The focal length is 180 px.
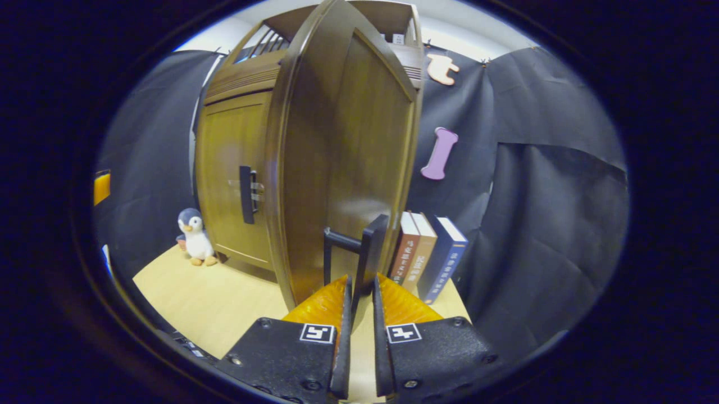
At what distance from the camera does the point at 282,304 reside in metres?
0.399

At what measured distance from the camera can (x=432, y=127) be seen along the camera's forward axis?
777mm

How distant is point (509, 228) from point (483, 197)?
27.1 centimetres

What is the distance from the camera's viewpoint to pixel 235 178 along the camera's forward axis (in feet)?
1.125

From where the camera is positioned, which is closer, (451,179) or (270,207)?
(270,207)

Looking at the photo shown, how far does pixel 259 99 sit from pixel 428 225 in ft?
1.778

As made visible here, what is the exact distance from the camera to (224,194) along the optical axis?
1.186 ft

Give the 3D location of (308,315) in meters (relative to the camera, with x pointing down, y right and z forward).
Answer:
(0.069, -0.029, 0.081)

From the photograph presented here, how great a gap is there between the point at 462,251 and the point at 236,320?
61.4 centimetres

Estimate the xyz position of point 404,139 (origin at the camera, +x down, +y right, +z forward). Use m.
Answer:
(-0.130, 0.077, 0.286)

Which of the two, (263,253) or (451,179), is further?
(451,179)

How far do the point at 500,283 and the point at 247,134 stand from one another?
1.172m

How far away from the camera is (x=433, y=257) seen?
463 millimetres

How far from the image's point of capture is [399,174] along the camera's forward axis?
30.5 centimetres

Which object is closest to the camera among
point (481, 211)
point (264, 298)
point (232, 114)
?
point (232, 114)

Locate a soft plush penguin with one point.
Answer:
(194, 235)

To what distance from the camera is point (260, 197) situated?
13.88 inches

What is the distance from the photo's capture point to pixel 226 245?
16.98 inches
